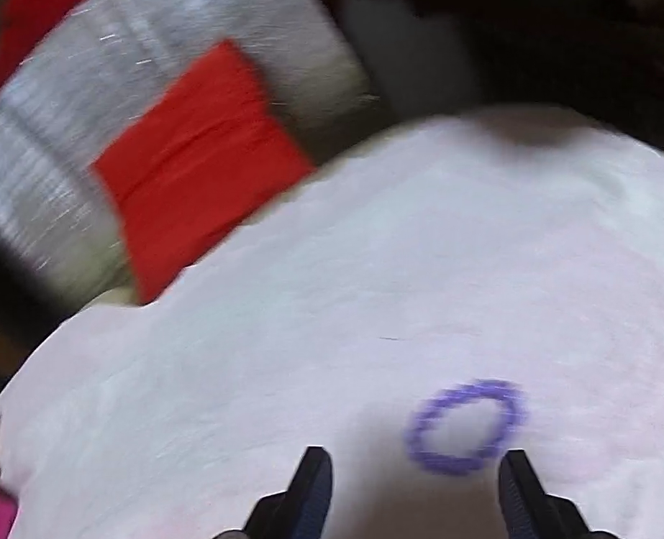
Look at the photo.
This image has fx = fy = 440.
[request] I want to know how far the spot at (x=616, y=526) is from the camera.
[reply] 13.0 centimetres
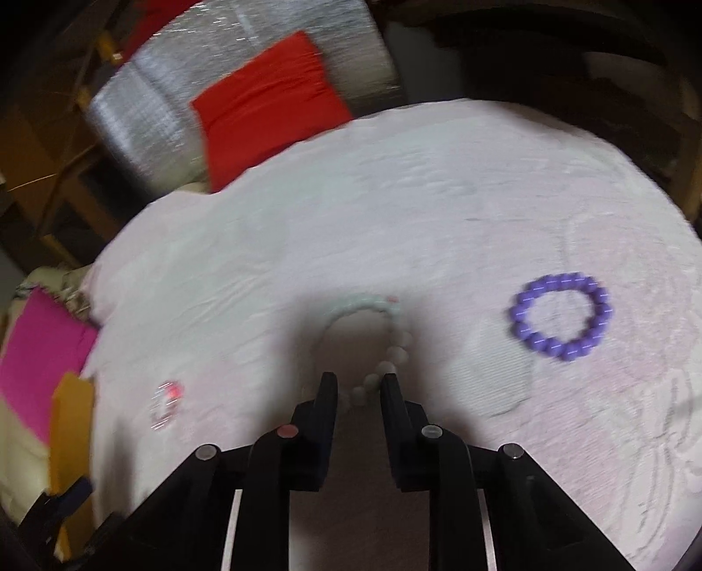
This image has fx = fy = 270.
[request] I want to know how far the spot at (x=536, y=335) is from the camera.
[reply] 11.4 centimetres
